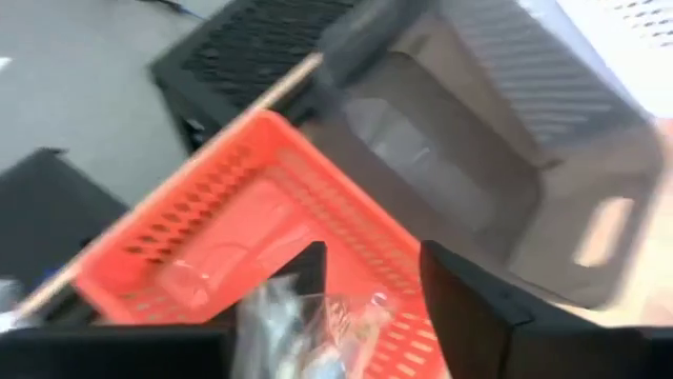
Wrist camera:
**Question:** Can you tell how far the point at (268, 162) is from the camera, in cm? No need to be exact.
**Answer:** The depth is 20 cm.

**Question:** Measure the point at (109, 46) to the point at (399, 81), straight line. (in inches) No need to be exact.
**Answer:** Looks like 45 in.

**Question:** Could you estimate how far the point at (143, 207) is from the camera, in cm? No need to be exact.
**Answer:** 14 cm or so.

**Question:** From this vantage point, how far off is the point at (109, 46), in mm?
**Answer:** Depth: 1044 mm.

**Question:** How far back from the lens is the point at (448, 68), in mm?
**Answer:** The camera is 275 mm from the point at (448, 68).

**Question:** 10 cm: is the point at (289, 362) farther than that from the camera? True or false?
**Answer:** false

